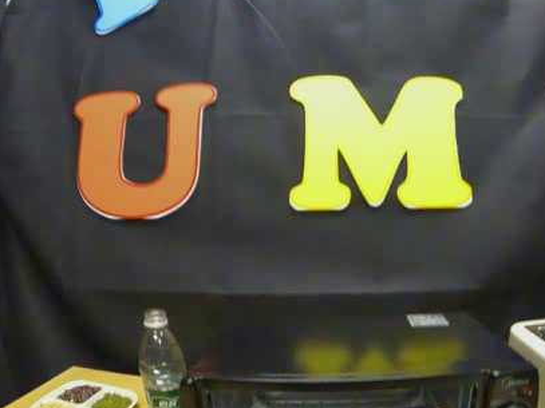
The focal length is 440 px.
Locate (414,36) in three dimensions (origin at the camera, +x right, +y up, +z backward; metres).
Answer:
(0.273, 0.391, -0.772)

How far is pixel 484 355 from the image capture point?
0.326m

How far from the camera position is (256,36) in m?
0.797

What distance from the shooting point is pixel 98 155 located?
792 millimetres

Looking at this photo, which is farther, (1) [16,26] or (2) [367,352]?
(1) [16,26]

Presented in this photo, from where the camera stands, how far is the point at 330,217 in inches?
29.15

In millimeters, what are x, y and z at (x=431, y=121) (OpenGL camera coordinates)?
(288, 179, -736)

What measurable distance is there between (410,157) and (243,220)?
32.5 centimetres

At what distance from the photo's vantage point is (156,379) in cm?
46.1

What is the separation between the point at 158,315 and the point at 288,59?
58.0 cm

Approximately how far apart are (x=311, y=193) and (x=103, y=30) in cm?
61.7

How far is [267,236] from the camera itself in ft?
2.459

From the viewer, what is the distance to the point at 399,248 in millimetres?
715

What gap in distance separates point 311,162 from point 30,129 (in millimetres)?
583

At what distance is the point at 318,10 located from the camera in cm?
79.0

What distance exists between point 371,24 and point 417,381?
0.757 meters

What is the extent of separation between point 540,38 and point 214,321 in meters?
0.930

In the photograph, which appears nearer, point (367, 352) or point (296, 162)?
point (367, 352)

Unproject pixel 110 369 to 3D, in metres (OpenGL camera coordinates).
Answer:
(-0.352, -0.381, -0.791)

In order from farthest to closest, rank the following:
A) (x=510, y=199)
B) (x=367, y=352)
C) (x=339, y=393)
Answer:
(x=510, y=199)
(x=367, y=352)
(x=339, y=393)

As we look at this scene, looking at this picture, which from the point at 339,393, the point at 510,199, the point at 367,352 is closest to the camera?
the point at 339,393

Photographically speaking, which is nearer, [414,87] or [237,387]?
[237,387]

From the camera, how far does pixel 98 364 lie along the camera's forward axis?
797mm
